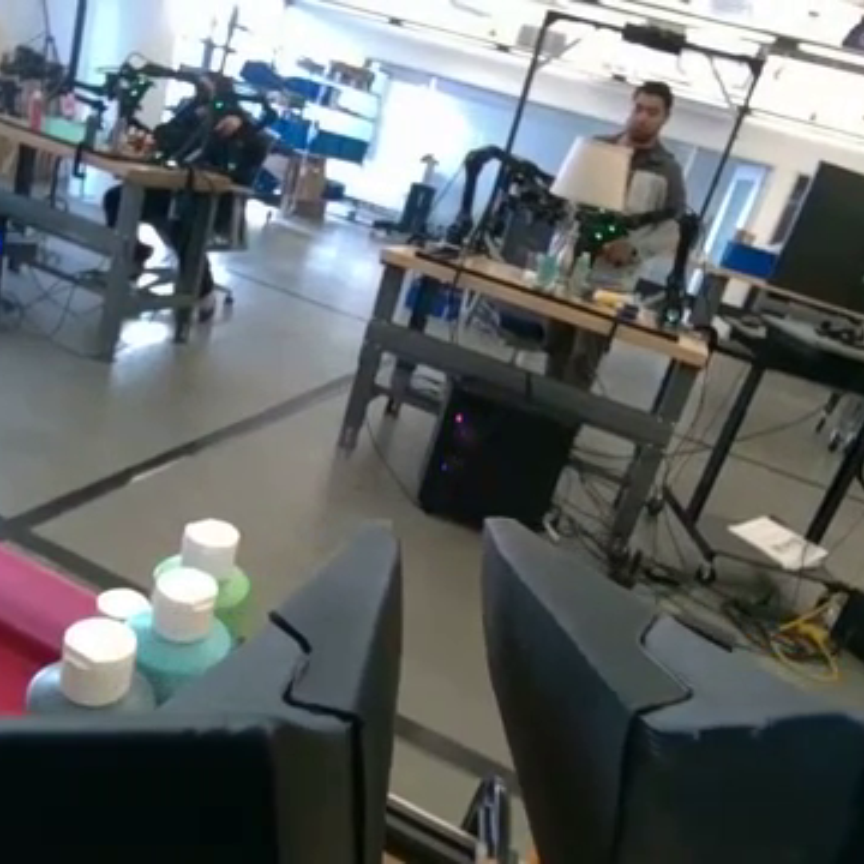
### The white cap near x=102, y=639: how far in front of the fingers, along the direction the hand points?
15.7 centimetres

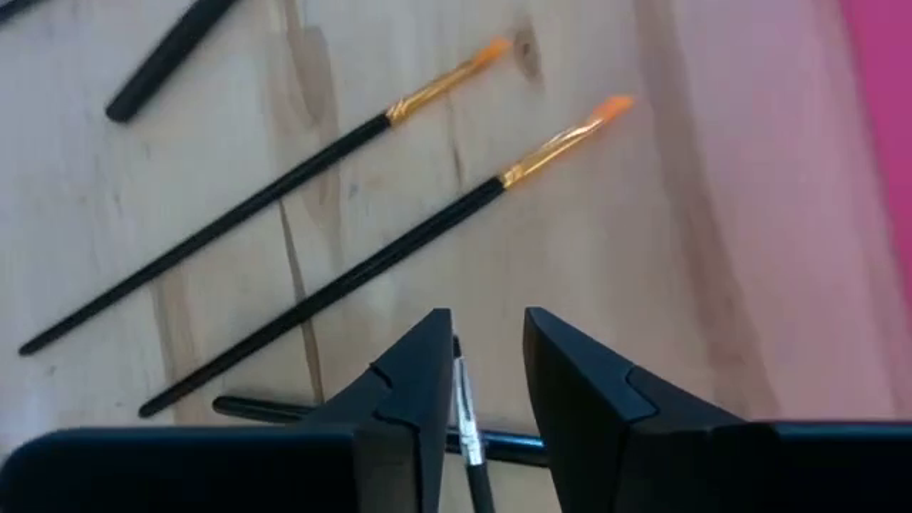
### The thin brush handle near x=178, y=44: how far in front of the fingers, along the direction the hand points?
5.8 centimetres

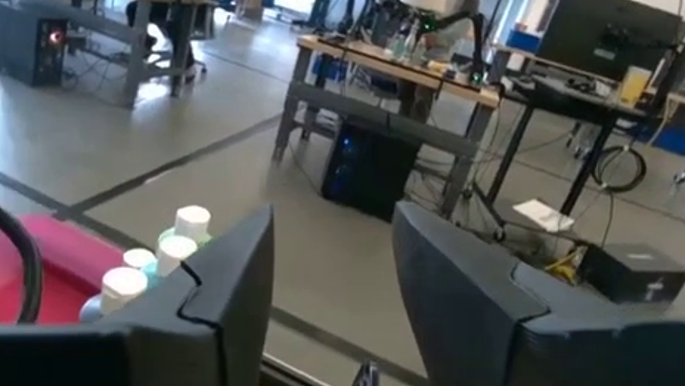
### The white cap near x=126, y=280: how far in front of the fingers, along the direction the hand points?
15.7 centimetres

